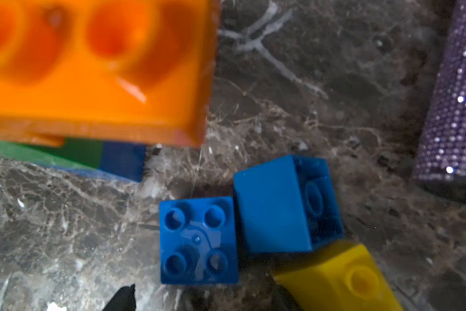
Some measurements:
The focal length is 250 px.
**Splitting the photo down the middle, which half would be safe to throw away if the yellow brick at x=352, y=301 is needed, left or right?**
Left

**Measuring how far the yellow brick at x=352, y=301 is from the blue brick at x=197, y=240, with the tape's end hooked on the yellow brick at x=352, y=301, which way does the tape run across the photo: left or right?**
Left

